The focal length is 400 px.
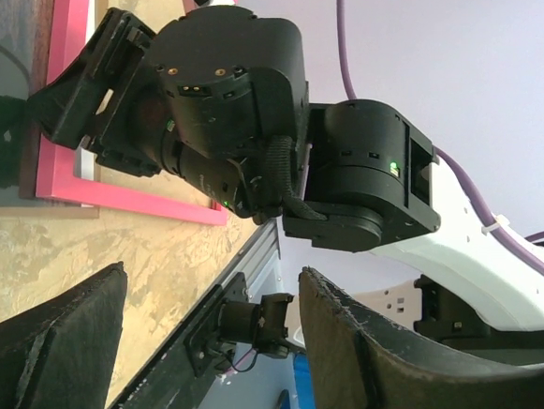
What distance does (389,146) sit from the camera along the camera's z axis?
0.763ft

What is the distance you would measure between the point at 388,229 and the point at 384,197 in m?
0.03

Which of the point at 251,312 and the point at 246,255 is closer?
the point at 251,312

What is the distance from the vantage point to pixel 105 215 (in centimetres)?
40.0

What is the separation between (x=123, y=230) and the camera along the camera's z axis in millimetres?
427

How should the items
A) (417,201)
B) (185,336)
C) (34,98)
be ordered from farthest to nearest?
(185,336) > (34,98) > (417,201)

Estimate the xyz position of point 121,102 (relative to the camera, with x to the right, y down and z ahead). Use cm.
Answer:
(-10.1, -6.8, 26.2)

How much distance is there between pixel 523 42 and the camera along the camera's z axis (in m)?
0.64

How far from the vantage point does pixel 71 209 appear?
359 millimetres

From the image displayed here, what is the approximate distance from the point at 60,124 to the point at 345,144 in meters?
0.19

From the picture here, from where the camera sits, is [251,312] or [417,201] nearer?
[417,201]

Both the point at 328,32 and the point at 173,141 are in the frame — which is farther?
the point at 328,32

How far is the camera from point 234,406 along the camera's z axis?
27.24 inches

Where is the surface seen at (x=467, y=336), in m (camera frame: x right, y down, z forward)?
(0.169, 0.115, 0.364)

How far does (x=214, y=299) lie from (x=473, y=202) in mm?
431

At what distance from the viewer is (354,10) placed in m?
0.69

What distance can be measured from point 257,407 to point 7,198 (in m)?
0.67

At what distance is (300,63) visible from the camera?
19.1 cm

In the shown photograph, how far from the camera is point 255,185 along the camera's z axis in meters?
0.22

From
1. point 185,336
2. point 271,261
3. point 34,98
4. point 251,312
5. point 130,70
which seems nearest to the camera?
point 130,70

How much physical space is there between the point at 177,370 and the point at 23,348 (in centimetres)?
50.2

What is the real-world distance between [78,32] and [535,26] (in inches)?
24.98

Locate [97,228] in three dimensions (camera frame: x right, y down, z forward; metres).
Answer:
(-0.176, 0.024, 0.390)
